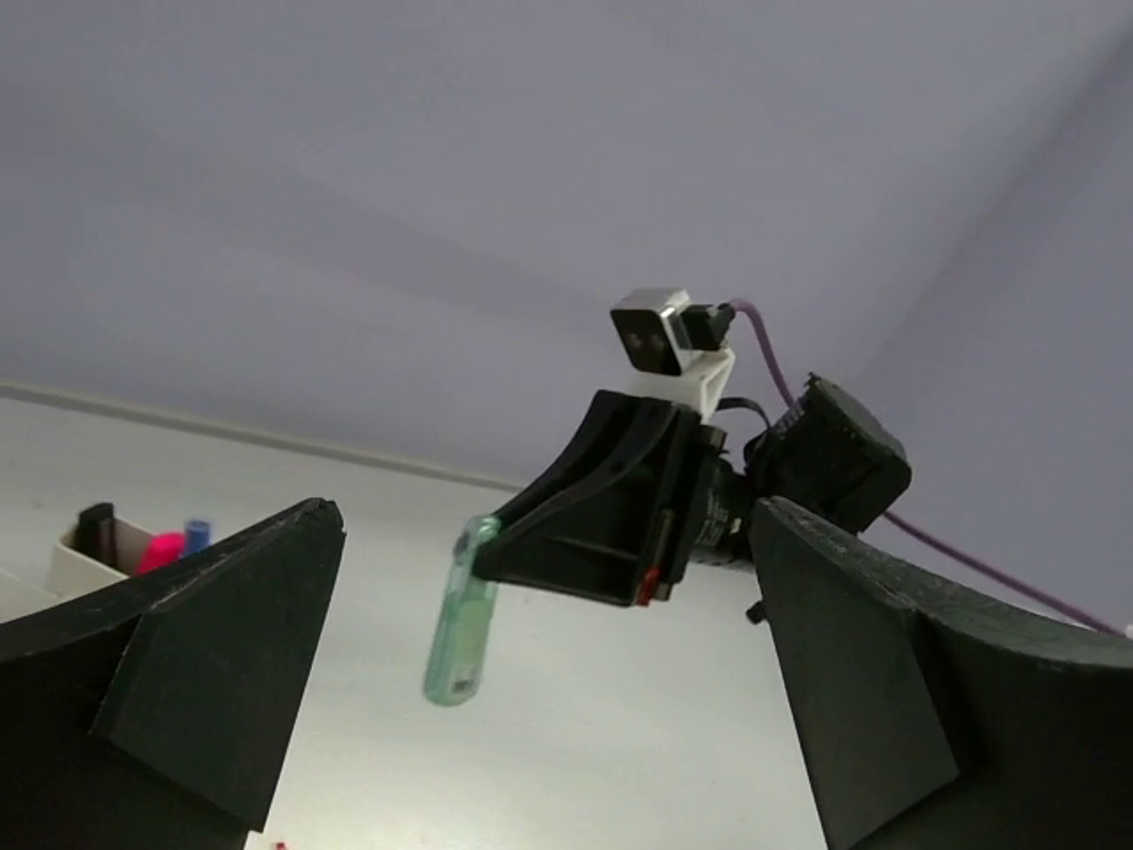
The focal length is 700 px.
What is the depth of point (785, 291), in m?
0.93
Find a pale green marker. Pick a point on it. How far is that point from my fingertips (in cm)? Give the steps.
Where the fingertips would meet: pixel (544, 510), depth ≈ 14.9 cm
Pale green marker: pixel (454, 672), depth ≈ 28.7 cm
Ahead = object depth - fingertip depth = 28.7 - 14.9 = 13.8 cm
Right of the fingertips ≈ -4.3 cm
Down from the fingertips ≈ 8.2 cm
Straight-line distance = √(ahead² + right² + down²) = √(13.8² + (-4.3)² + 8.2²) = 16.6 cm
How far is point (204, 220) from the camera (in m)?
0.64
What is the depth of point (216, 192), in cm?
62.6
